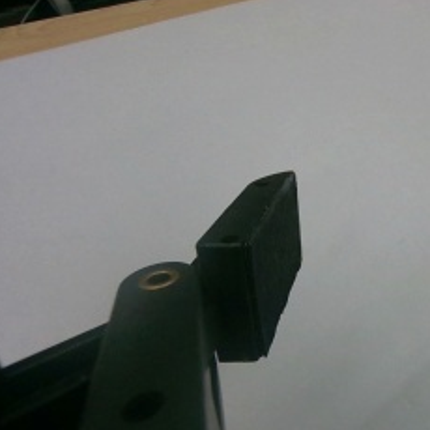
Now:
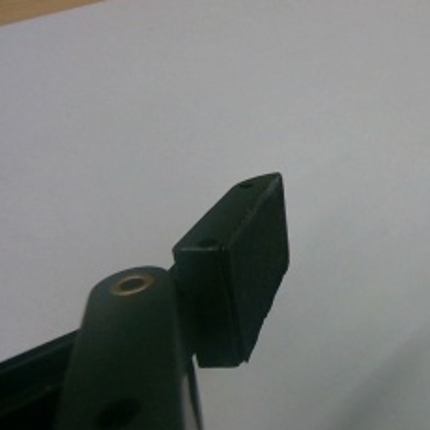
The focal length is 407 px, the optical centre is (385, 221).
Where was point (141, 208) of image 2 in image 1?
[161, 212]
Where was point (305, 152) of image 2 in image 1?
[318, 160]
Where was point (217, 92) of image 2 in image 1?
[233, 103]
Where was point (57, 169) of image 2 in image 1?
[81, 174]
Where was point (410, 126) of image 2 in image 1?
[418, 137]
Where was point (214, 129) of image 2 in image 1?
[230, 138]
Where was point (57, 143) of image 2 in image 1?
[80, 149]
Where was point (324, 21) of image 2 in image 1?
[335, 36]
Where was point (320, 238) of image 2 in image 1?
[333, 242]
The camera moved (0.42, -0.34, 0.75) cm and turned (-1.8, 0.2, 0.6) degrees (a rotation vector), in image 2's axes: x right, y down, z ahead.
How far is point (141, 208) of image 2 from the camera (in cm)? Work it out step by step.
In image 1: (161, 212)
Lens distortion: small
Corrected for the turn = (161, 212) rotated by (1.8, -0.2, -0.6) degrees = (159, 202)
Shift in x = 159 − 141 = 18 px
Pixels from centre = 159 − 385 = -226 px
Depth = (focal length × move right − pixels from centre × move ahead) / shift = (407 × 0.42 − (-226) × 0.75) / 18 = (170.94 − (-169.5)) / 18 = 340.44 / 18 = 18.9 cm
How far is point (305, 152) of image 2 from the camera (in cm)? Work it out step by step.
In image 1: (318, 160)
Lens distortion: small
Corrected for the turn = (318, 160) rotated by (1.8, -0.2, -0.6) degrees = (315, 148)
Shift in x = 315 − 305 = 10 px
Pixels from centre = 315 − 385 = -70 px
Depth = (focal length × move right − pixels from centre × move ahead) / shift = (407 × 0.42 − (-70) × 0.75) / 10 = (170.94 − (-52.5)) / 10 = 223.44 / 10 = 22.3 cm
